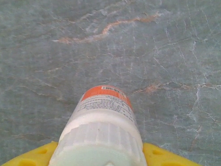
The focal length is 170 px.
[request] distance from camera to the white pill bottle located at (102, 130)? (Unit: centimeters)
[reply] 7.9 centimeters.
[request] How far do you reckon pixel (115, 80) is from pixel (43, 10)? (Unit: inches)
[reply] It comes to 7.2 inches.
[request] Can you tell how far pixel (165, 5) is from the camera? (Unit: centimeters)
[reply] 24.6 centimeters, roughly.
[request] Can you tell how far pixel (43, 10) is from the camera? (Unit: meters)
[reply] The depth is 0.307 meters.
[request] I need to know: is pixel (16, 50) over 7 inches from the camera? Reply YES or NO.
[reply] YES
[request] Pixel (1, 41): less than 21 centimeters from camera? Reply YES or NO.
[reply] NO
